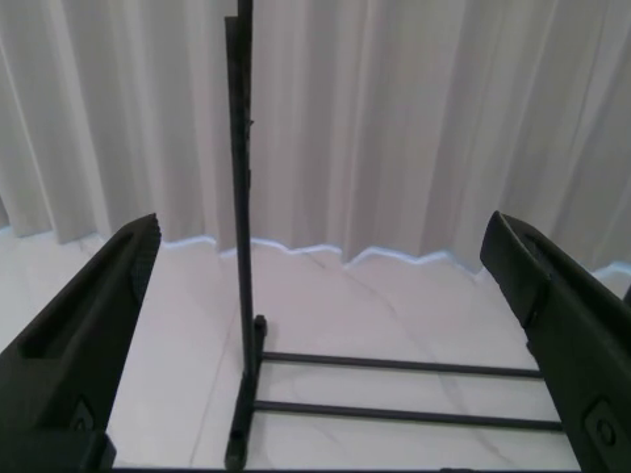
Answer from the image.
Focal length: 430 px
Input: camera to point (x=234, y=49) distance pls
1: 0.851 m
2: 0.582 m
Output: 2
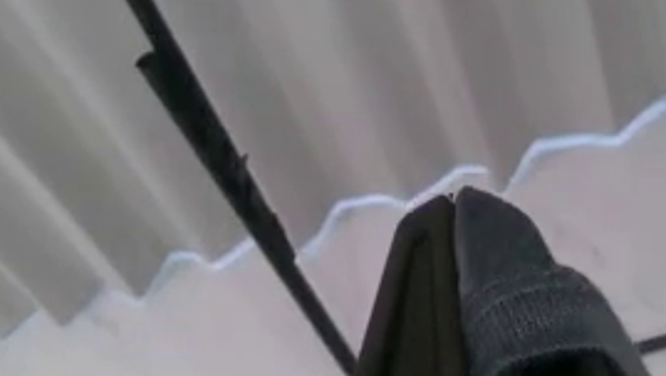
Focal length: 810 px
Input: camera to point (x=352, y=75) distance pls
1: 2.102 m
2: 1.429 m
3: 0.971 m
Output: 2
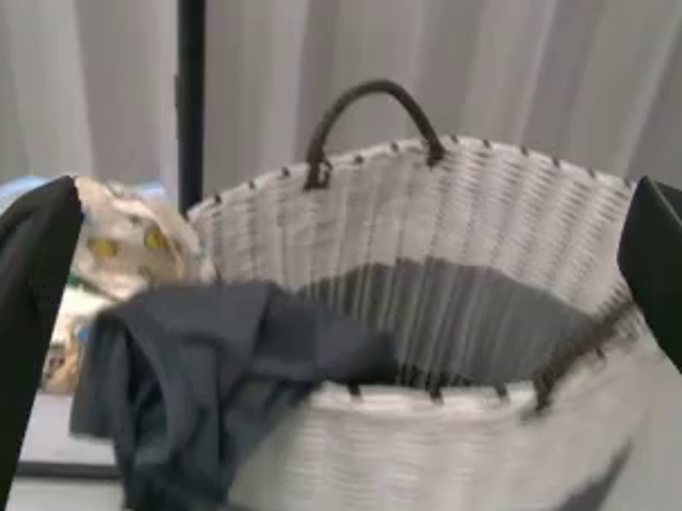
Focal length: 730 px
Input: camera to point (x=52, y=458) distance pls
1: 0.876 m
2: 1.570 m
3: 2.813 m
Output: 1
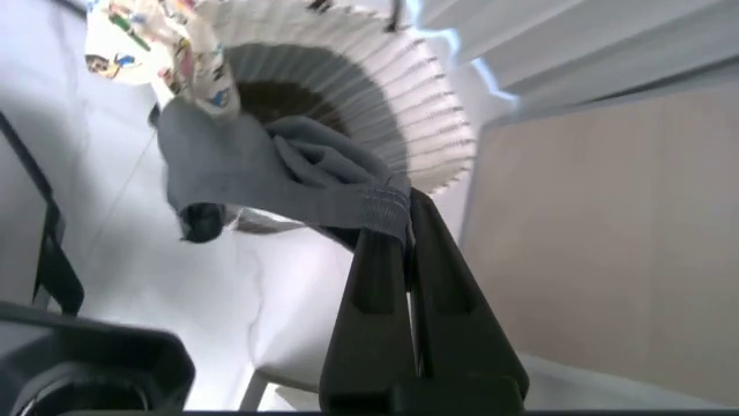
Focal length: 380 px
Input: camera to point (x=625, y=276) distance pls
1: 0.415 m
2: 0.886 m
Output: 2
